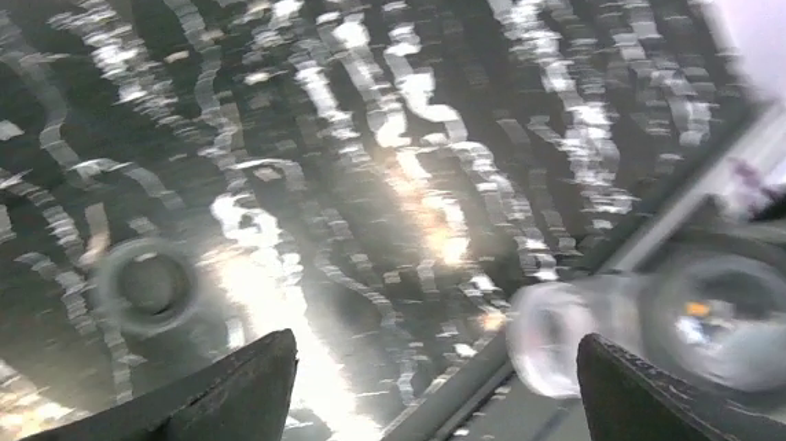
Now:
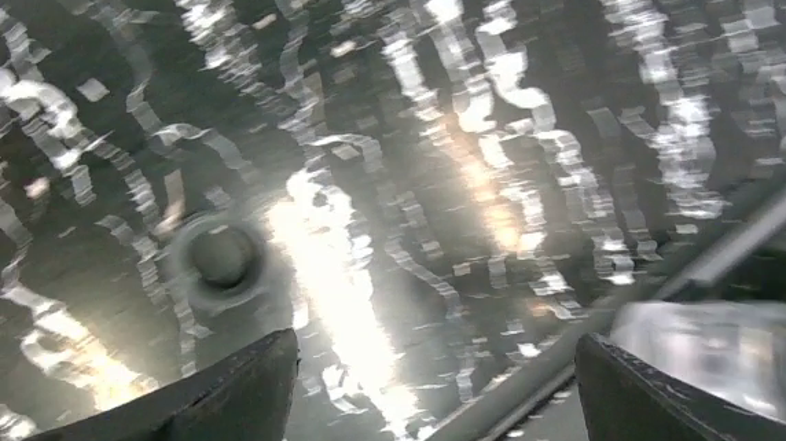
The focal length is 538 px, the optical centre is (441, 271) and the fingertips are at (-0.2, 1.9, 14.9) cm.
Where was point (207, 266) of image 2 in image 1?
[136, 293]
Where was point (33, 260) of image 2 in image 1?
out of view
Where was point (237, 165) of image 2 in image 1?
[159, 194]
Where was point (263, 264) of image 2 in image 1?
[193, 287]
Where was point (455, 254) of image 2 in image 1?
[384, 263]
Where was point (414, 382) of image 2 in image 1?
[356, 391]
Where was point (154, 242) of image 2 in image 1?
[79, 275]
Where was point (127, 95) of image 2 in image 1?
[40, 132]
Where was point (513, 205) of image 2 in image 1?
[435, 213]
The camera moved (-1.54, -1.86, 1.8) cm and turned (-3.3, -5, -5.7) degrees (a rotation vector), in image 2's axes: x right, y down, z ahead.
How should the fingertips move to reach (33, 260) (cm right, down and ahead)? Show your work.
In image 1: out of view, so can't triangulate
Depth by eye ≈ 28.0 cm
Right of the camera ≈ -21.6 cm
Down from the camera ≈ -0.6 cm
Offset = (right, down, depth) - fingertips = (-21.6, -0.6, 28.0) - (-0.2, 1.9, 14.9) = (-21.4, -2.5, 13.1) cm
Between the fingers? no
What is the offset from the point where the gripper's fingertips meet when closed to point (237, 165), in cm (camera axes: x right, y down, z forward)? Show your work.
In image 1: (159, 194)
Lens distortion: small
With the camera's turn undone = (159, 194) rotated by (3.3, 5, 5.7) degrees = (224, 141)
Parallax in y = 141 - 165 = -24 px
Pixels from centre = 141 - 271 = -130 px
Depth = (focal length * move down - pixels from centre * move ahead) / parallax = (538 * (-1.86) - (-130) * 1.8) / (-24) = (-1000.68 - (-234)) / (-24) = -766.68 / (-24) = 31.9 cm
Right of the camera = (x - centre x) * depth / focal length = (237 - 441) * 31.9 / 538 = -12.1 cm
Down from the camera = (y - centre y) * depth / focal length = (165 - 271) * 31.9 / 538 = -6.3 cm
Offset = (right, down, depth) - fingertips = (-12.1, -6.3, 31.9) - (-0.2, 1.9, 14.9) = (-11.9, -8.2, 17.0) cm
Between the fingers? no
